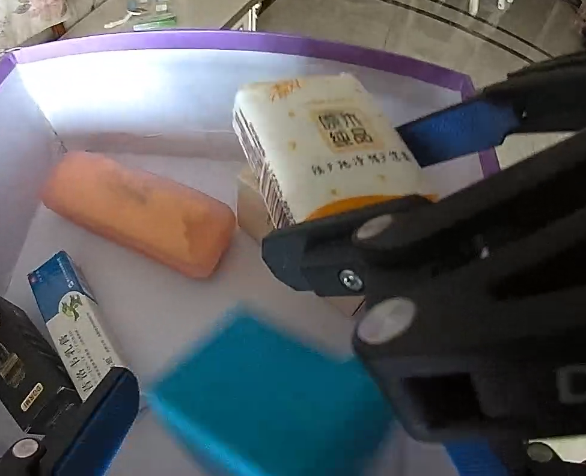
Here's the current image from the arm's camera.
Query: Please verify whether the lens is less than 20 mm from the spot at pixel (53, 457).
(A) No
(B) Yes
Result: (A)
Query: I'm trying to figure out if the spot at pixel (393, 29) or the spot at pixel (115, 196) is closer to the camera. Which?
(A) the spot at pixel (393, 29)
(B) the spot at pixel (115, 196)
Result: (B)
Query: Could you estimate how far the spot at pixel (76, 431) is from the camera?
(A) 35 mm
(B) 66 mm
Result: (B)
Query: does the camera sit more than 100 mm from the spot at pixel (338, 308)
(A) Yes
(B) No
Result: (A)
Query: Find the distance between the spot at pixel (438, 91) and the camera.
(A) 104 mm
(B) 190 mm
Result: (B)
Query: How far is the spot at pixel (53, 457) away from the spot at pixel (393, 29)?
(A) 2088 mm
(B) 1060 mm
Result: (A)
